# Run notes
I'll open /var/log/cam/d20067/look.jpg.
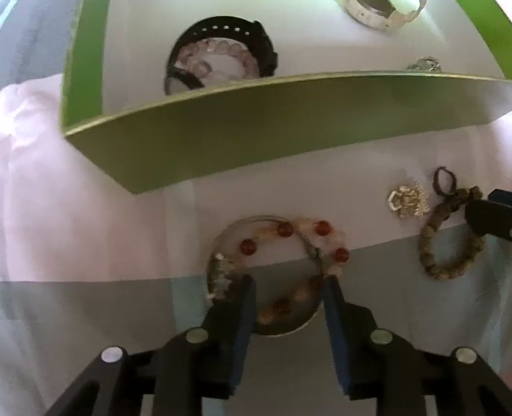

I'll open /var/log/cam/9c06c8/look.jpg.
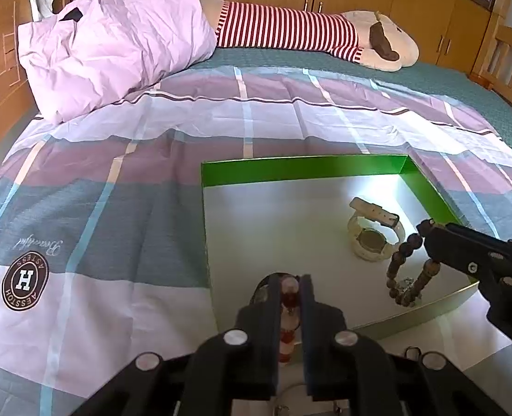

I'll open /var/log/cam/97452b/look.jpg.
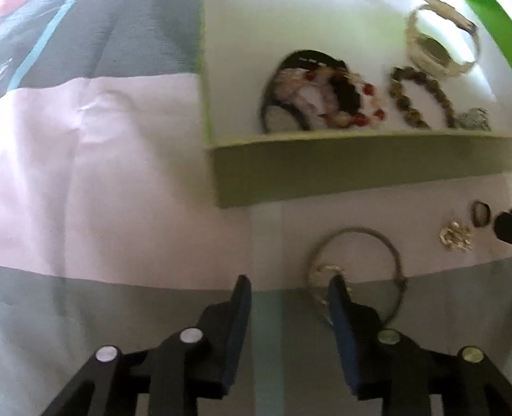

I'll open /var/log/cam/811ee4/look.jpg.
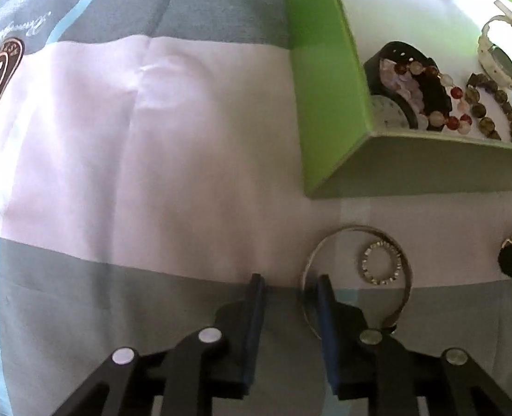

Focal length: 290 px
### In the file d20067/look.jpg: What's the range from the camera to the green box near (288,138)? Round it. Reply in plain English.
Estimated at 12 cm.

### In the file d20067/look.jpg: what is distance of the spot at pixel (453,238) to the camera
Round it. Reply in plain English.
Somewhere near 15 cm.

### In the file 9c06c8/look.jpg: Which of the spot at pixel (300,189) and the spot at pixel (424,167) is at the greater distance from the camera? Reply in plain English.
I think the spot at pixel (424,167).

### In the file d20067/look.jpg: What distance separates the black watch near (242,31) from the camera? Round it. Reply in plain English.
I'd say 14 cm.

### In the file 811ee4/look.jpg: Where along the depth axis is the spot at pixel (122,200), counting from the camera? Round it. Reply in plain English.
Roughly 13 cm.

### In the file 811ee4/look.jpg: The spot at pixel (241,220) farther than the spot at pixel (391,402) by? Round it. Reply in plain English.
The spot at pixel (241,220) sits 8 cm further back.

